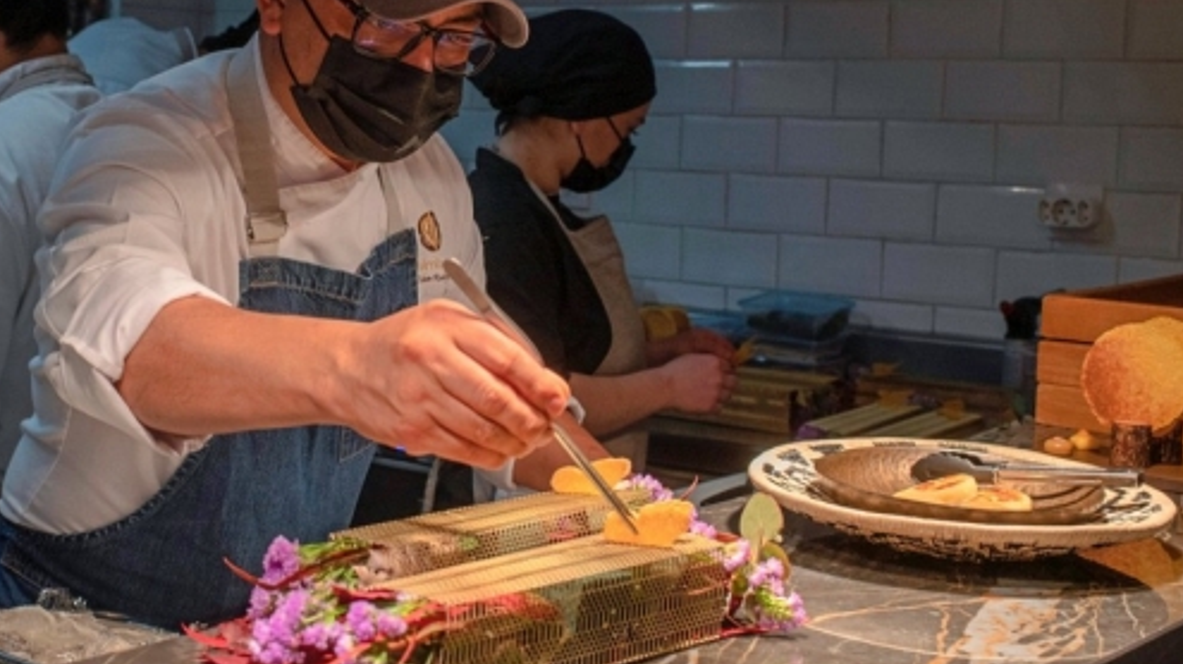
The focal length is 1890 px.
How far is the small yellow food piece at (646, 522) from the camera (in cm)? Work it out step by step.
Edge pixels: (603, 524), (691, 523)
Physical size ≈ 8.3 cm
Size in the image = √((691 - 603)² + (524 - 523)²) = 88 px
Distance from the camera = focal length · physical size / size in the image = 1890 · 8.3 / 88 = 178.3 cm
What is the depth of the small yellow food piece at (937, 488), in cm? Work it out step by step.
Edge pixels: (894, 493), (979, 493)
Physical size ≈ 9.5 cm
Size in the image = 979 - 894 = 85 px
Distance from the camera = focal length · physical size / size in the image = 1890 · 9.5 / 85 = 211.2 cm
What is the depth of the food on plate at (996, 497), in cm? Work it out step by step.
Edge pixels: (963, 498), (1032, 503)
Physical size ≈ 7.7 cm
Size in the image = √((1032 - 963)² + (503 - 498)²) = 69 px
Distance from the camera = focal length · physical size / size in the image = 1890 · 7.7 / 69 = 210.9 cm
